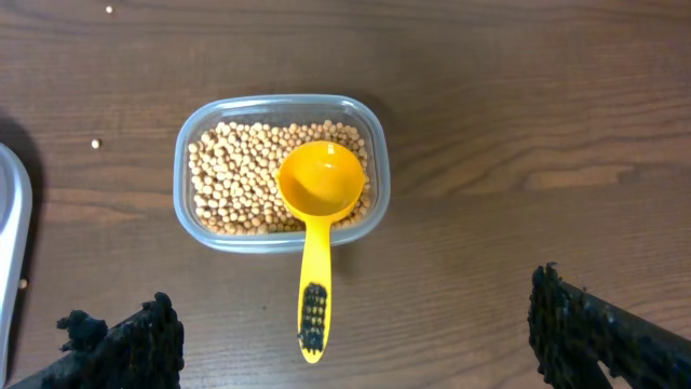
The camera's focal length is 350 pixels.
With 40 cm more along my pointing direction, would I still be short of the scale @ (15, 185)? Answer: no
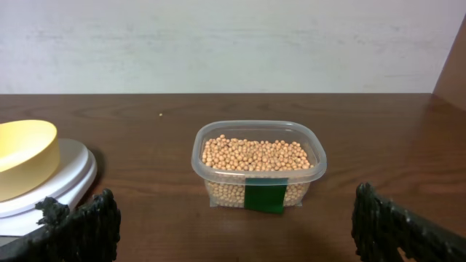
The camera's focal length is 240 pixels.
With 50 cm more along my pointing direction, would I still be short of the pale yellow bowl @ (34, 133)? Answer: no
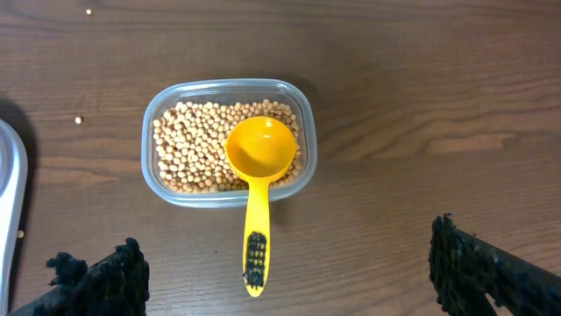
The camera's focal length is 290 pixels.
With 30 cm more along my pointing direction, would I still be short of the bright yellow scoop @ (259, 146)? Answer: no
